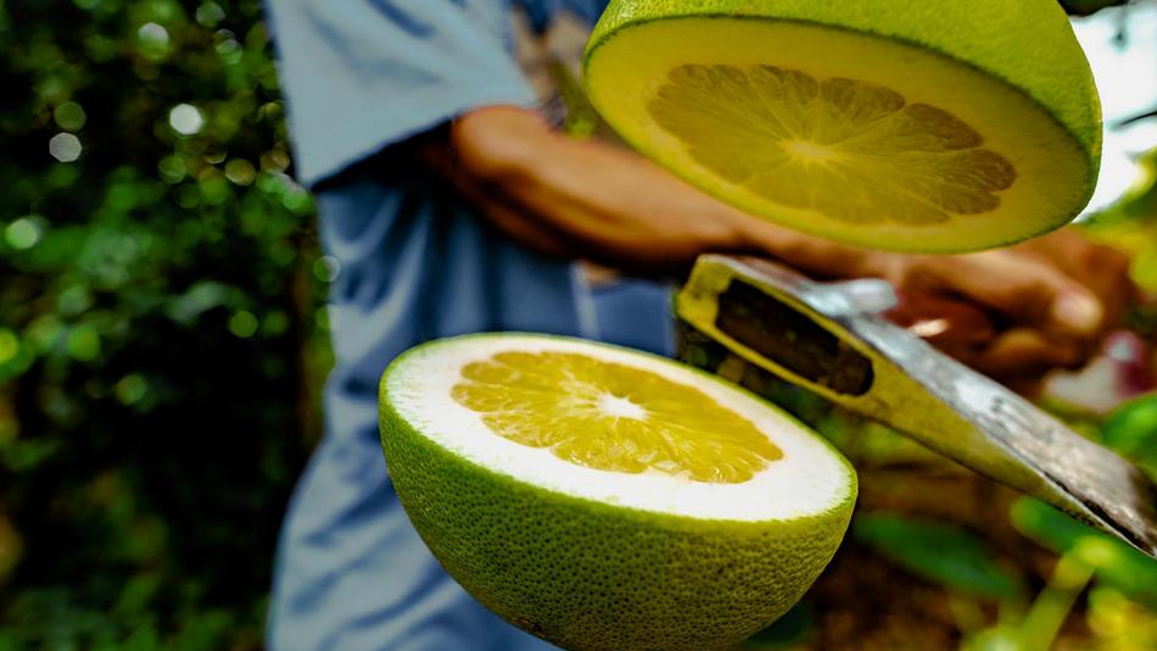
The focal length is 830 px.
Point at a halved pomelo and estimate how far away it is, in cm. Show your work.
Location: (851, 73)
Endpoints: (605, 12), (1096, 139)
Size in pixels = √((1096 - 605)² + (139 - 12)²) = 507 px
Real size ≈ 15.5 cm
Depth = focal length × real size / size in pixels = 830 × 15.5 / 507 = 25.4 cm
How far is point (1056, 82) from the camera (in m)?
0.23
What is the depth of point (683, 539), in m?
0.26
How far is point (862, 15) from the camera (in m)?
0.23
